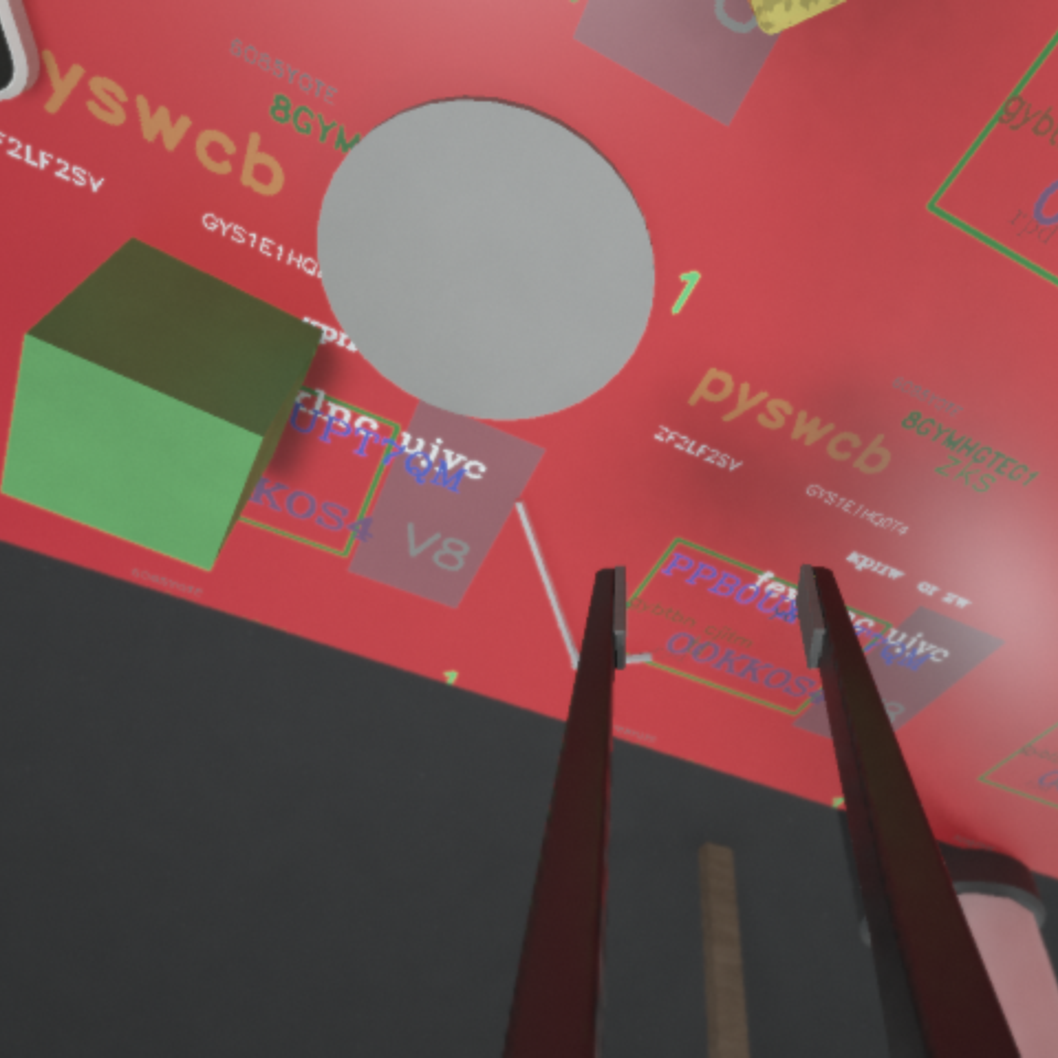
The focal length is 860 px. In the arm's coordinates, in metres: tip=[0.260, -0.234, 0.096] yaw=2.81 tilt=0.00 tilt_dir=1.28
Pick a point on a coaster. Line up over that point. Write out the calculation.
Coaster: at (486, 258)
Spot straight below the gripper: (689, 315)
Offset right in the picture ~ -0.053 m
Offset up in the picture ~ 0.019 m
Picture right, in the arm's axes = (cos(yaw), sin(yaw)) = (cos(2.81), sin(2.81)) = (-0.946, 0.326)
Picture up, in the arm's axes = (-sin(yaw), cos(yaw)) = (-0.326, -0.946)
Move = offset right * picture right + offset up * picture up = -0.053 * (-0.946, 0.326) + 0.019 * (-0.326, -0.946) = (0.044, -0.035) m
Goal = tip + move = (0.260, -0.234) + (0.044, -0.035) = (0.304, -0.269) m
Length of the move = sqrt(0.044**2 + (-0.035)**2) = 0.056 m
Lined up before the move (within 0.02 m)? 0.056 >= 0.02, so no
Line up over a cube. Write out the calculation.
Cube: at (155, 402)
Spot straight below the gripper: (689, 315)
Offset right in the picture ~ -0.123 m
Offset up in the picture ~ 0.007 m (measured in the arm's xy plane; from this camera angle, the point appears below the landing spot)
Picture right, in the arm's axes = (cos(yaw), sin(yaw)) = (cos(2.81), sin(2.81)) = (-0.946, 0.326)
Picture up, in the arm's axes = (-sin(yaw), cos(yaw)) = (-0.326, -0.946)
Move = offset right * picture right + offset up * picture up = -0.123 * (-0.946, 0.326) + 0.007 * (-0.326, -0.946) = (0.114, -0.047) m
Goal = tip + move = (0.260, -0.234) + (0.114, -0.047) = (0.374, -0.281) m
Length of the move = sqrt(0.114**2 + (-0.047)**2) = 0.123 m
Lined up before the move (within 0.02 m)? 0.123 >= 0.02, so no
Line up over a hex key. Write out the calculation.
Hex key: at (552, 589)
Spot straight below the gripper: (689, 315)
Offset right in the picture ~ -0.045 m
Offset up in the picture ~ -0.102 m
Picture right, in the arm's axes = (cos(yaw), sin(yaw)) = (cos(2.81), sin(2.81)) = (-0.946, 0.326)
Picture up, in the arm's axes = (-sin(yaw), cos(yaw)) = (-0.326, -0.946)
Move = offset right * picture right + offset up * picture up = -0.045 * (-0.946, 0.326) + (-0.102) * (-0.326, -0.946) = (0.076, 0.082) m
Goal = tip + move = (0.260, -0.234) + (0.076, 0.082) = (0.336, -0.152) m
Length of the move = sqrt(0.076**2 + 0.082**2) = 0.112 m
Lined up before the move (within 0.02 m)? 0.112 >= 0.02, so no
